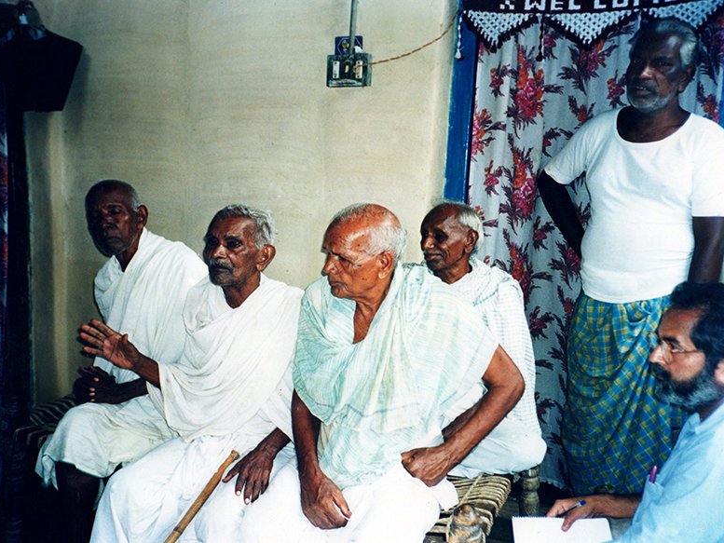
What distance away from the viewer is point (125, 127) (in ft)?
13.8

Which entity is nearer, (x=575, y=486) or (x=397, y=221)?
(x=397, y=221)

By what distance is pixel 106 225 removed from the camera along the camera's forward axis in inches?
126

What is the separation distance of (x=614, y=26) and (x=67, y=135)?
3.67 metres

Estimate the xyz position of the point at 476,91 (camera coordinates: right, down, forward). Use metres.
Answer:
(0.64, -1.00, 3.35)

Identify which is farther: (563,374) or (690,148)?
(563,374)

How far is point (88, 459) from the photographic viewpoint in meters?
2.71

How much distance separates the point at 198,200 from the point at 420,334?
7.61 ft

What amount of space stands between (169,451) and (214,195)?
1908 millimetres

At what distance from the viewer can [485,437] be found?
2535 mm

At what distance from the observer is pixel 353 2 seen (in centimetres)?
338

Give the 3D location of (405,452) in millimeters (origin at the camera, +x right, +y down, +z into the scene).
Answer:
(172, 712, 2371)

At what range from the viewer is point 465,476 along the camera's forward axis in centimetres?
270

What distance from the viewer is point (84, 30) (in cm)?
419

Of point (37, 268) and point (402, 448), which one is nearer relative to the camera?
point (402, 448)

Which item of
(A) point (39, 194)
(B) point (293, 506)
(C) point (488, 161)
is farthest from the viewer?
(A) point (39, 194)

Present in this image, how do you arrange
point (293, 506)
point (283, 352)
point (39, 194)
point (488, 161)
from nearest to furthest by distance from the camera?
point (293, 506) < point (283, 352) < point (488, 161) < point (39, 194)

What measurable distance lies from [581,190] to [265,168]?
1.91 metres

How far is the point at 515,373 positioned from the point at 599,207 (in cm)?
101

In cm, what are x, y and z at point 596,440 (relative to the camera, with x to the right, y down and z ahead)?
(113, 81, 291)

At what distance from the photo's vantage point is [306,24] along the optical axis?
3.63 meters

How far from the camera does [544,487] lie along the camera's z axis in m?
3.60

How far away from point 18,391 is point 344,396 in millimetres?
3167
